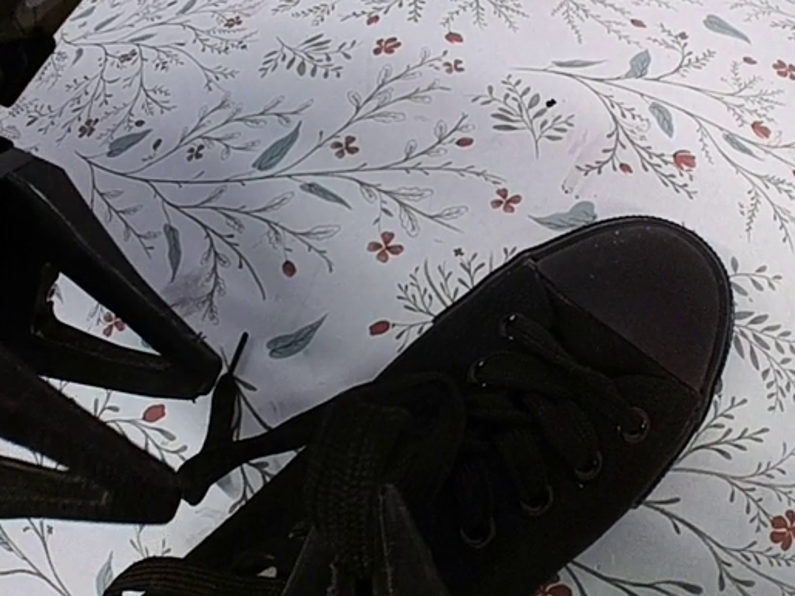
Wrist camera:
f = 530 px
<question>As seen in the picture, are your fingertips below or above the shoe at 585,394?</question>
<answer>below</answer>
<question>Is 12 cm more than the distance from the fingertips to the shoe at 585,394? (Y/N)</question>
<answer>Y</answer>
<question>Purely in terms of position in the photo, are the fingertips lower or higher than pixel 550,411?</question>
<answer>lower</answer>
